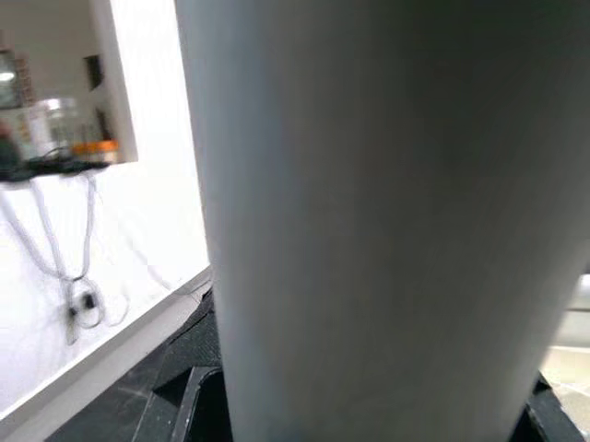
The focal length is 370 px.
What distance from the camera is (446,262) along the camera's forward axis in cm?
4.4

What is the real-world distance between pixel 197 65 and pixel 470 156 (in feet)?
0.11

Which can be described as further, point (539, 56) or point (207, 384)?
point (207, 384)

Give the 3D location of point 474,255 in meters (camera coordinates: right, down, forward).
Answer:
(0.021, 0.004, 0.044)

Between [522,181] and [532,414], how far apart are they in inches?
1.71

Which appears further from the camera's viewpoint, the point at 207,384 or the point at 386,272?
the point at 207,384

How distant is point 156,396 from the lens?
6.5 cm

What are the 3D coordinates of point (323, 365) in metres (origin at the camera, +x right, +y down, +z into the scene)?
(0.004, 0.020, 0.052)

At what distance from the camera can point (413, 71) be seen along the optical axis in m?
0.04

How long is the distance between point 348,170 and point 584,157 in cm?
2.7

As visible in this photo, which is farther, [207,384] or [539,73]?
[207,384]

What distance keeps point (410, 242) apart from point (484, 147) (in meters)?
0.01

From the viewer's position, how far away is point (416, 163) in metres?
0.04

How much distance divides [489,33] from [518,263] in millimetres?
27

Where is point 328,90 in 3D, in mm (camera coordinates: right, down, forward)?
(3, -13, 39)

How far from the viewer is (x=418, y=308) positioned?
0.05 meters

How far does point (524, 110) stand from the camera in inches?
1.51

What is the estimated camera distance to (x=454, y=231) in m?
0.04

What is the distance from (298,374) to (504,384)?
3.1cm

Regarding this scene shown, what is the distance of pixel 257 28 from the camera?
1.52 inches

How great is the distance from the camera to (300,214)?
0.145ft
